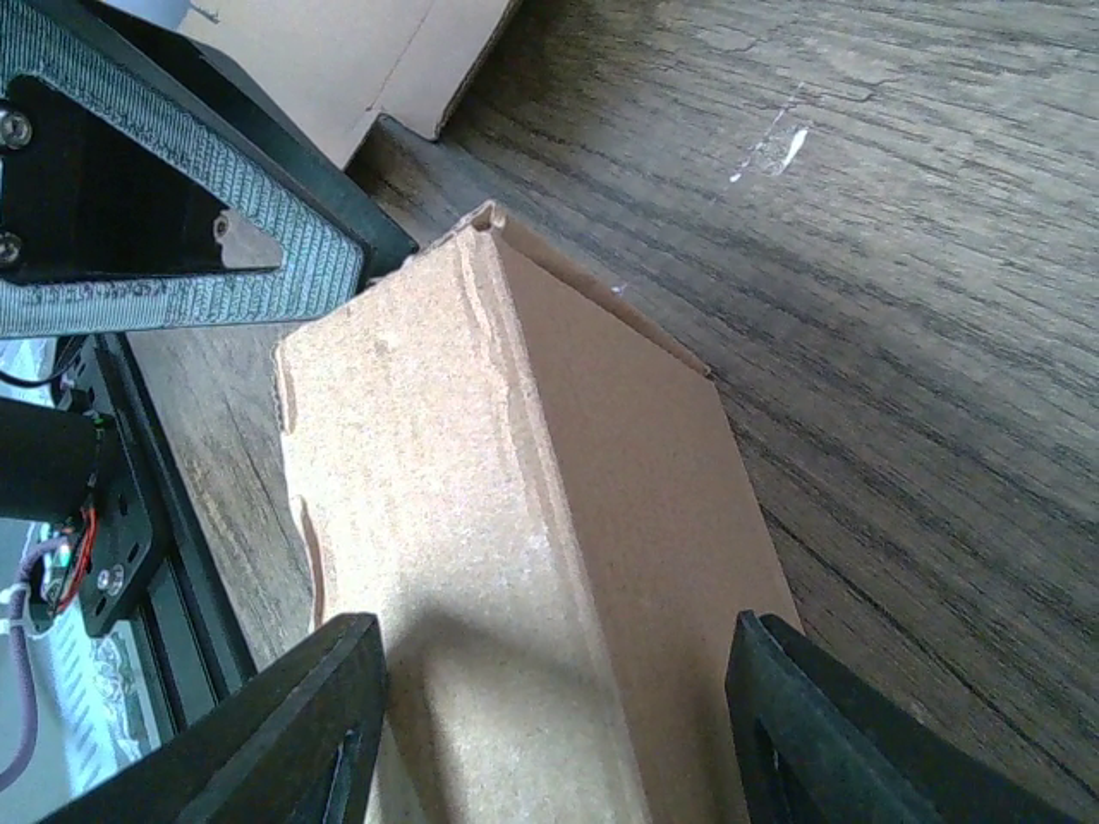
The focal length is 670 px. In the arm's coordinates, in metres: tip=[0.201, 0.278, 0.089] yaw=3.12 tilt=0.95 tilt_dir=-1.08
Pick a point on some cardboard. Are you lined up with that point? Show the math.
Cardboard: pixel (517, 476)
Spot straight below the gripper: (557, 653)
Offset right in the picture ≈ 0.003 m
Offset up in the picture ≈ 0.023 m
Picture right, in the arm's axes = (cos(yaw), sin(yaw)) = (cos(3.12), sin(3.12)) = (-1.000, 0.022)
Picture up, in the arm's axes = (-sin(yaw), cos(yaw)) = (-0.022, -1.000)
Move = offset right × picture right + offset up × picture up = 0.003 × (-1.000, 0.022) + 0.023 × (-0.022, -1.000) = (-0.004, -0.023) m
Target = tip + move = (0.201, 0.278) + (-0.004, -0.023) = (0.197, 0.255) m
Distance to move = √((-0.004)² + (-0.023)²) = 0.023 m
Lined up (within 0.02 m)? 0.023 ≥ 0.02, so no
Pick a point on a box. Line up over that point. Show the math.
Box: pixel (337, 64)
Spot straight below the gripper: (557, 653)
Offset right in the picture ≈ -0.190 m
Offset up in the picture ≈ 0.295 m
Picture right, in the arm's axes = (cos(yaw), sin(yaw)) = (cos(3.12), sin(3.12)) = (-1.000, 0.022)
Picture up, in the arm's axes = (-sin(yaw), cos(yaw)) = (-0.022, -1.000)
Move = offset right × picture right + offset up × picture up = -0.190 × (-1.000, 0.022) + 0.295 × (-0.022, -1.000) = (0.184, -0.299) m
Target = tip + move = (0.201, 0.278) + (0.184, -0.299) = (0.385, -0.021) m
Distance to move = √(0.184² + (-0.299)²) = 0.351 m
Lined up already (within 0.02 m)? 0.351 ≥ 0.02, so no
